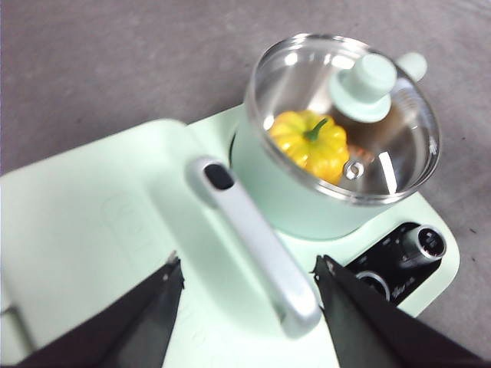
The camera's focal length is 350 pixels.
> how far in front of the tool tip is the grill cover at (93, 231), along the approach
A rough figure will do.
~11 cm
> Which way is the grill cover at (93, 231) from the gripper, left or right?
left
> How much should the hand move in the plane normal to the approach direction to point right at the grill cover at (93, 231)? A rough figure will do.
11 cm to the left, then 4 cm down
